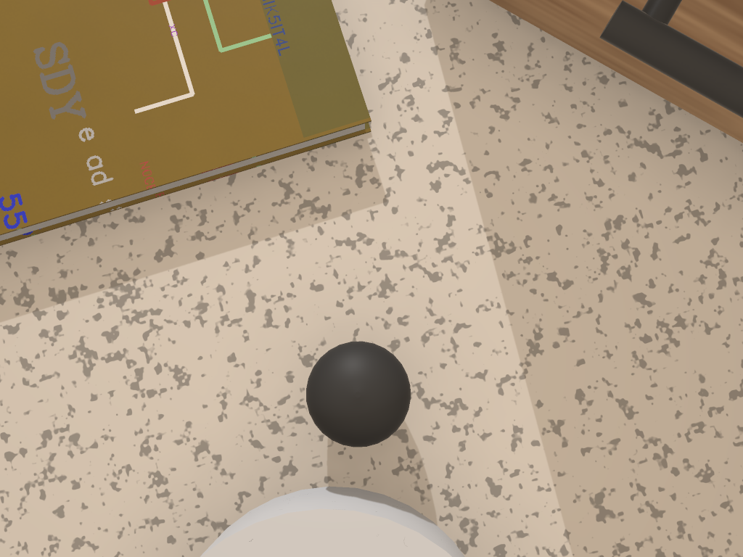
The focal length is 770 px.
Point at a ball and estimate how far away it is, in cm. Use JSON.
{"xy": [358, 394], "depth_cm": 24.6}
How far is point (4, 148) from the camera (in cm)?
27.9
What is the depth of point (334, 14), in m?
0.287
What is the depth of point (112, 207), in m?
0.289
